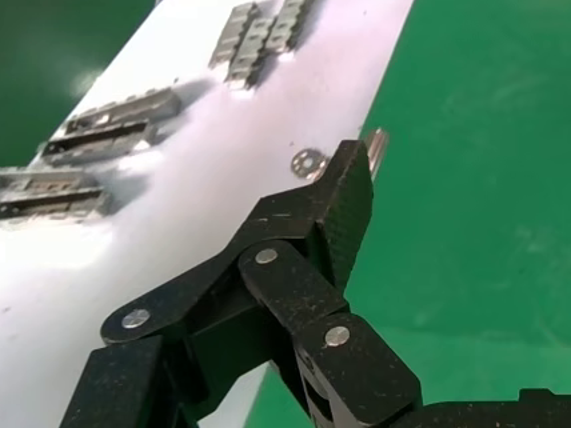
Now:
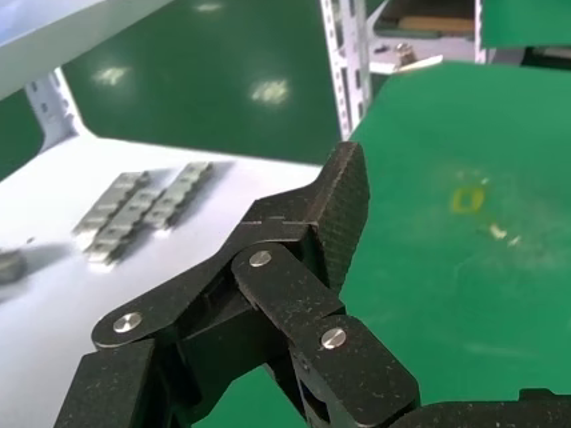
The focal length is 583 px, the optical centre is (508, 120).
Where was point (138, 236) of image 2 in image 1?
[265, 62]
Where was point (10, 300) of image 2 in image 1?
[178, 131]
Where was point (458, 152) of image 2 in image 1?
out of view
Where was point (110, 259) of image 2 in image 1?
[248, 85]
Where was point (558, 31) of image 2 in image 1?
out of view
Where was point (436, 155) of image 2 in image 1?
out of view
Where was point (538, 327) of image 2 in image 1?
out of view
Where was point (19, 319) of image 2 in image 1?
[191, 143]
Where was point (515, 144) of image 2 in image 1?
out of view
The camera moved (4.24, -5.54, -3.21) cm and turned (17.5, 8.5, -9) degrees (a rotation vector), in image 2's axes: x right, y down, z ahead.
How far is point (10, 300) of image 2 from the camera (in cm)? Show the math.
Same point in image 1: (178, 131)
Lens distortion: too large to triangulate
Estimated depth ≈ 58.3 cm
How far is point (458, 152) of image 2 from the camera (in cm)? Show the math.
Same point in image 1: out of view, so can't triangulate
Estimated depth ≈ 69.2 cm
